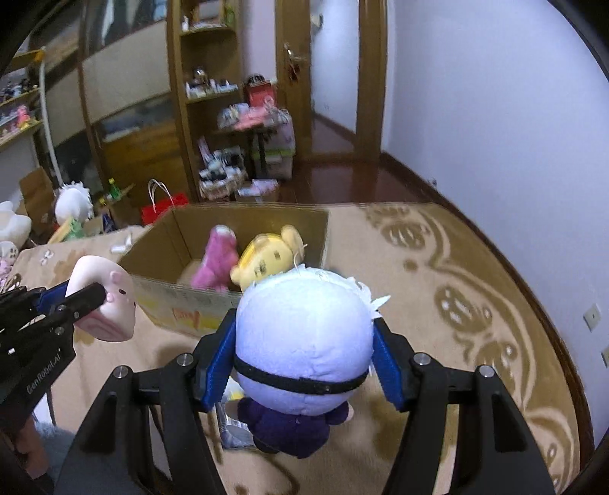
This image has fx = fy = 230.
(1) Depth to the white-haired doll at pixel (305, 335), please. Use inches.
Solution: Looks like 3.0 in.
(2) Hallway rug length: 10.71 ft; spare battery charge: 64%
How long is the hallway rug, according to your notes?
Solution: 10.71 ft
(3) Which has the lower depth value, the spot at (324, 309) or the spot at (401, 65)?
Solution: The spot at (324, 309) sits closer.
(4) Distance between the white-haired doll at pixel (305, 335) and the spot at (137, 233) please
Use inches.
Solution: roughly 22.1 in
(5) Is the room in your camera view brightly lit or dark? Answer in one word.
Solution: bright
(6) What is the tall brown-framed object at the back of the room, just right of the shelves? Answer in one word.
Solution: door
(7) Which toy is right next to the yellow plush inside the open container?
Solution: the pink plush
